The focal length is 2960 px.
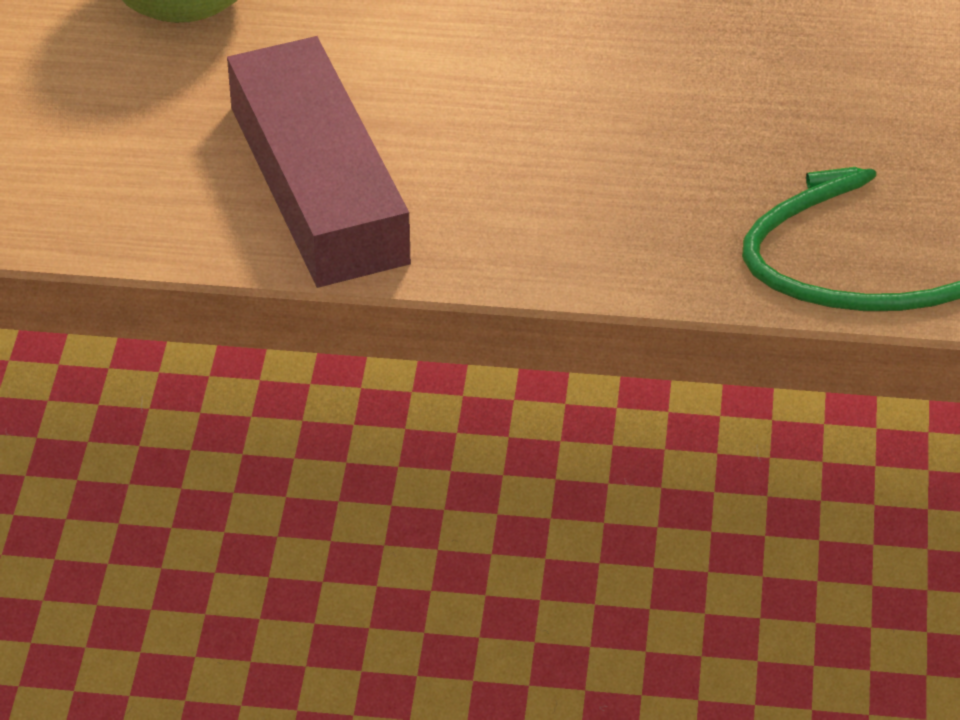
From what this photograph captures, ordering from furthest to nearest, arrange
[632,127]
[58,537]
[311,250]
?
[58,537]
[632,127]
[311,250]

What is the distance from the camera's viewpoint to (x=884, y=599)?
1763 mm

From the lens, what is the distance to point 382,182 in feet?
3.354

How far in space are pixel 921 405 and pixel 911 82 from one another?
800mm

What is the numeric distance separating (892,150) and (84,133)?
0.293 meters

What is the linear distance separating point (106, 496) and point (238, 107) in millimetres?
784

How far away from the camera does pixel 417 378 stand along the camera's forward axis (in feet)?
6.220

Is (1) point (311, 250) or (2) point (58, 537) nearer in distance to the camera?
(1) point (311, 250)

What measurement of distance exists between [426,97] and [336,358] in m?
0.826

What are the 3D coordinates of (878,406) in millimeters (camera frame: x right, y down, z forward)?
(252, 29, 1877)

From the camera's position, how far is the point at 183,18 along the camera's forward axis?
1106 millimetres

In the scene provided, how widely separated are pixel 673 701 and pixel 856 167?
708 mm

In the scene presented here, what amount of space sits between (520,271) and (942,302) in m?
0.145

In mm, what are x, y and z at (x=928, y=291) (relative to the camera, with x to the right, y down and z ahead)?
(153, -23, 1009)

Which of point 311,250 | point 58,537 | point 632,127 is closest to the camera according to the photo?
point 311,250

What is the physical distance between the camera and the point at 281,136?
3.411 feet

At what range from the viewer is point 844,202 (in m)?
1.050

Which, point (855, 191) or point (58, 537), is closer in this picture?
point (855, 191)

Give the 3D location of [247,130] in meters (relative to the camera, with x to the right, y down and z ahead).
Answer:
(-0.084, -0.083, 1.069)

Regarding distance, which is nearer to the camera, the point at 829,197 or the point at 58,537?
the point at 829,197

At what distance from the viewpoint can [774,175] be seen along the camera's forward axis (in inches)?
41.76

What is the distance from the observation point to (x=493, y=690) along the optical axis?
1716 mm

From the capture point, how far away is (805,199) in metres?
1.043
